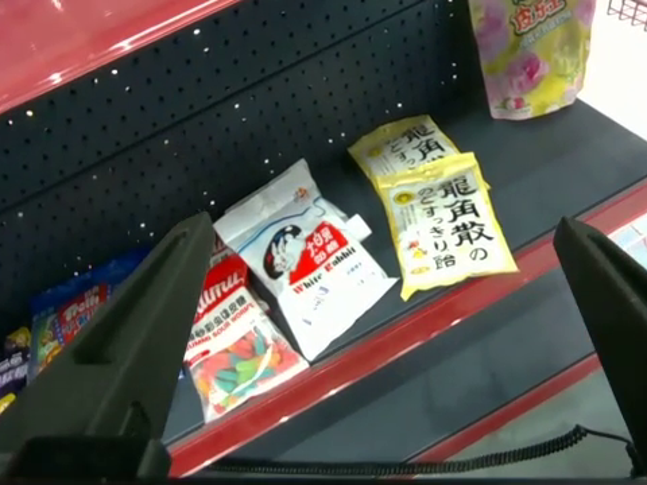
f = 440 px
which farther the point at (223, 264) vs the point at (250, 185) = the point at (250, 185)
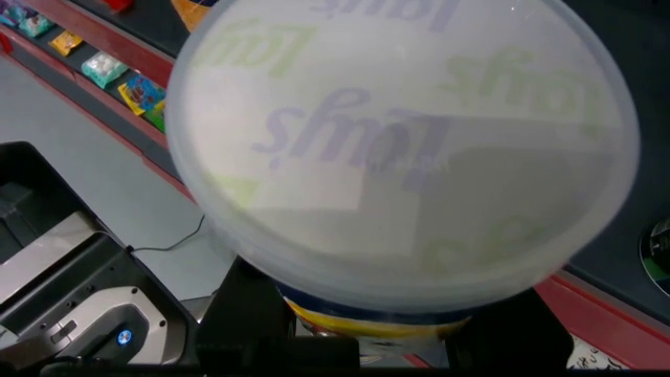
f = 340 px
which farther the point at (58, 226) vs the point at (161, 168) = the point at (161, 168)
